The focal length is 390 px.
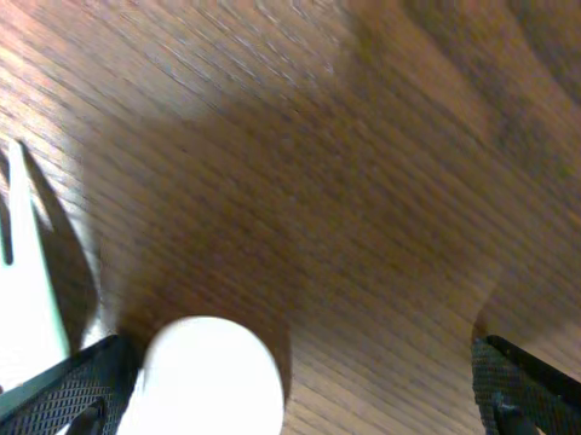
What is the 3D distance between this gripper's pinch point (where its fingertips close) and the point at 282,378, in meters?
0.009

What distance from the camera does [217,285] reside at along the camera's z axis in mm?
91

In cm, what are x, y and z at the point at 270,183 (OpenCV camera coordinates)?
(-0.4, -0.7, 8.3)

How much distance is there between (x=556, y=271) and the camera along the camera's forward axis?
8.9cm

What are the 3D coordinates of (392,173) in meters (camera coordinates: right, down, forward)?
(0.021, -0.009, 0.082)

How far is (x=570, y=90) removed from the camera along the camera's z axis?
0.076 metres

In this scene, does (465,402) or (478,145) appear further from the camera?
(465,402)

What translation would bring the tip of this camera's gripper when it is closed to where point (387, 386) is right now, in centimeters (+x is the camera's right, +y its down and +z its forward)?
(2.4, 1.0, 0.5)

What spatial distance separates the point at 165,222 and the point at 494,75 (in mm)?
74

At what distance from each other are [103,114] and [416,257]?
0.239 ft

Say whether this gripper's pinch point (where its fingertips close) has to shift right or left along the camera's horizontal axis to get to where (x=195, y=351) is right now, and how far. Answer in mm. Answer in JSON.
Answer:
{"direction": "left", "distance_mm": 23}

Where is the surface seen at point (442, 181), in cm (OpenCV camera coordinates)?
(3.2, -0.8, 8.3)

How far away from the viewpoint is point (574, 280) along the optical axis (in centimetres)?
9.0

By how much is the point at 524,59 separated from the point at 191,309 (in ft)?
0.289

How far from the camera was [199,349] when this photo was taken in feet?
0.303

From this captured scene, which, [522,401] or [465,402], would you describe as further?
[465,402]

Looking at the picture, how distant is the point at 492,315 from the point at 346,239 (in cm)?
4.1

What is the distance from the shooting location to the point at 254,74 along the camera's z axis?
7.6 cm

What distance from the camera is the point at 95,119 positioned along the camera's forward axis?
0.079m

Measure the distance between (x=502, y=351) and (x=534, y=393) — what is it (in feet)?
0.040

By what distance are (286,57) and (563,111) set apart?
57mm

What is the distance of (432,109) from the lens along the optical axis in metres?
0.078

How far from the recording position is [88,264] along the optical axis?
89 millimetres
